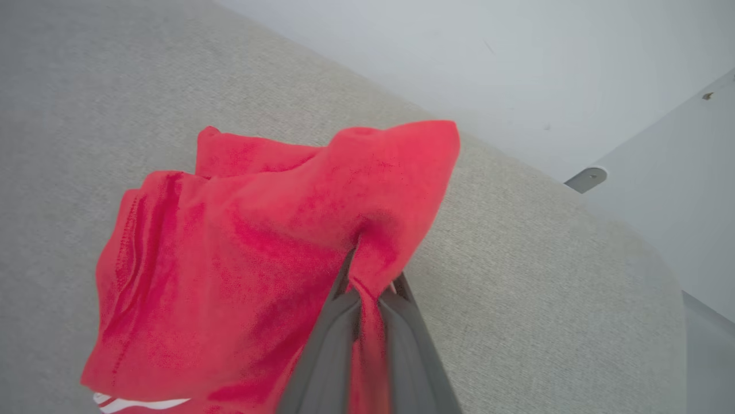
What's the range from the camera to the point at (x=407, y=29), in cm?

41.6 centimetres

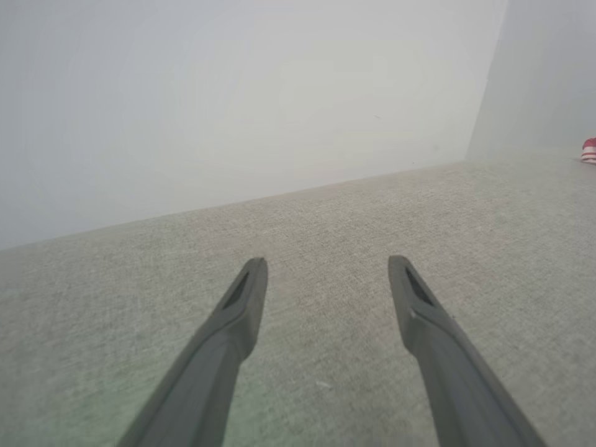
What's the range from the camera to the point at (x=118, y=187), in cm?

35.9 centimetres

